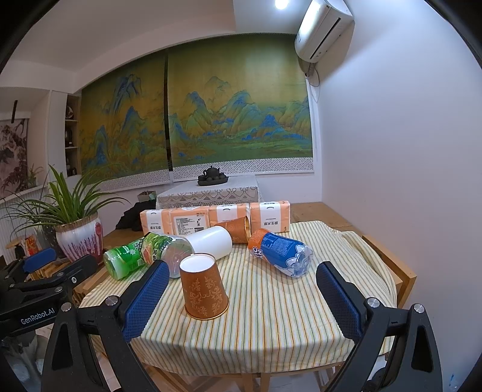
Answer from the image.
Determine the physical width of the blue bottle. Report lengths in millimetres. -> 58 mm
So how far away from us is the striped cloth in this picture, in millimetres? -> 222 mm
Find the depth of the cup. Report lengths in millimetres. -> 232 mm
